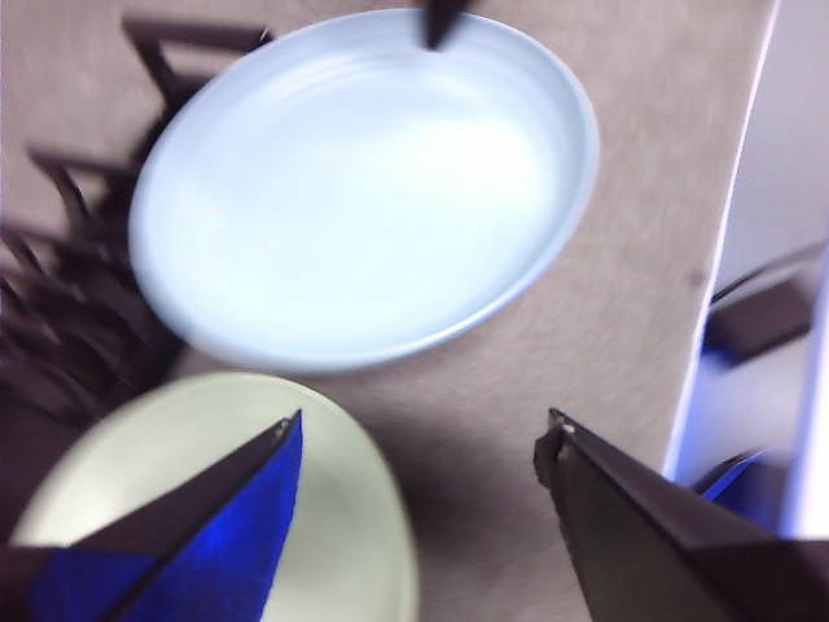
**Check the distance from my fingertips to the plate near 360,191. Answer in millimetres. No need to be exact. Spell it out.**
Two hundred seven millimetres

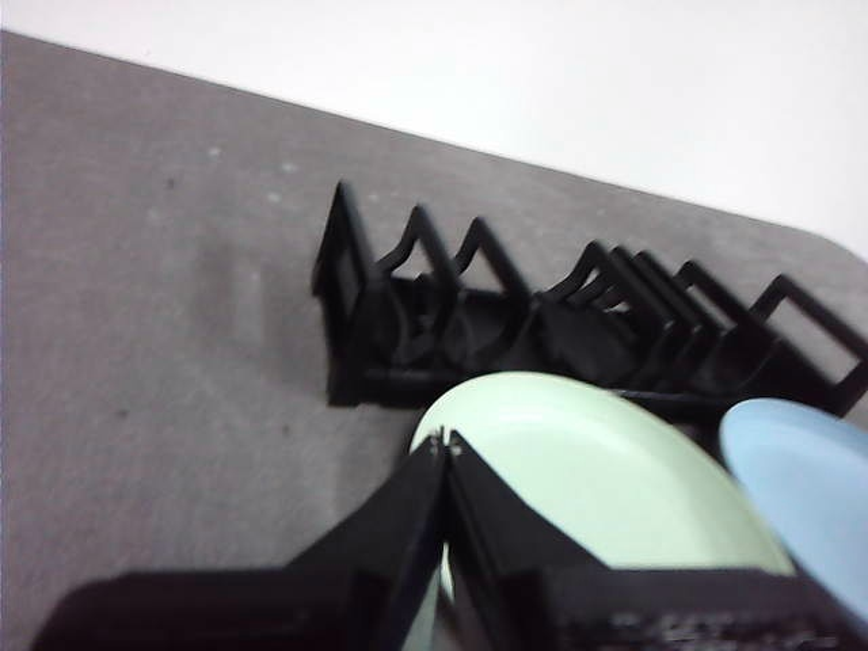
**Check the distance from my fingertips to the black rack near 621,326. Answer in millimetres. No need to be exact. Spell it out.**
Three hundred twenty-six millimetres

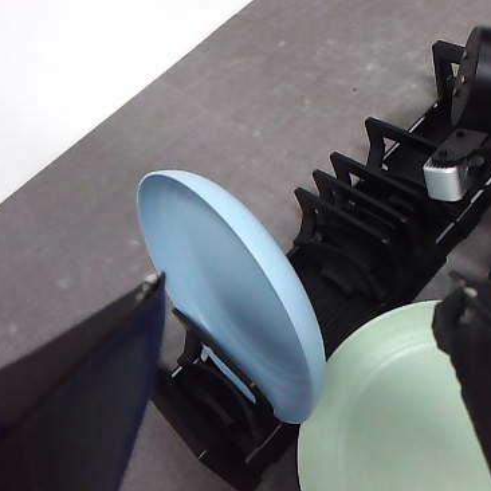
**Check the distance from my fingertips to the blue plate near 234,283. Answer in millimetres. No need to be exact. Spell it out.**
Three hundred fifty-one millimetres

